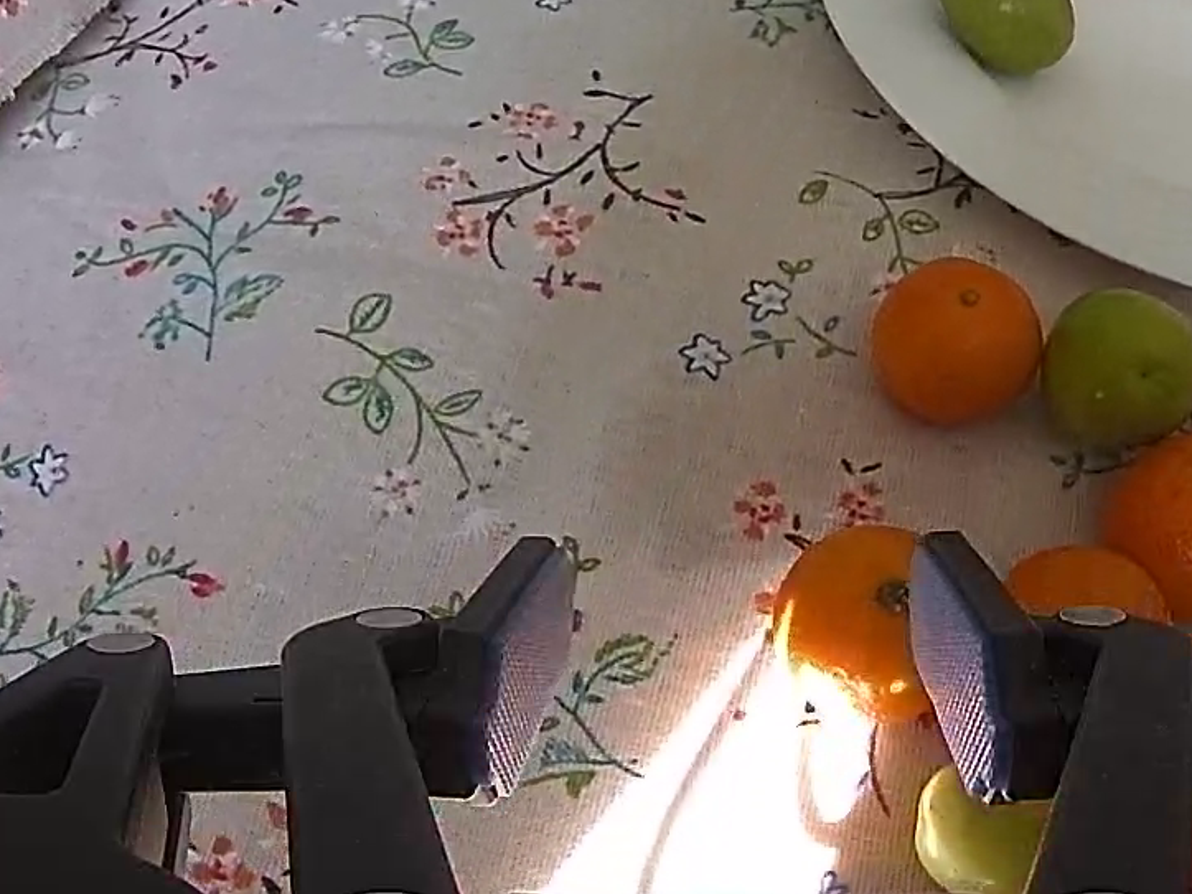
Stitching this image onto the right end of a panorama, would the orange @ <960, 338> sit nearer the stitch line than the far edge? no
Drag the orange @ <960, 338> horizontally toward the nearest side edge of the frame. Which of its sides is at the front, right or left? right
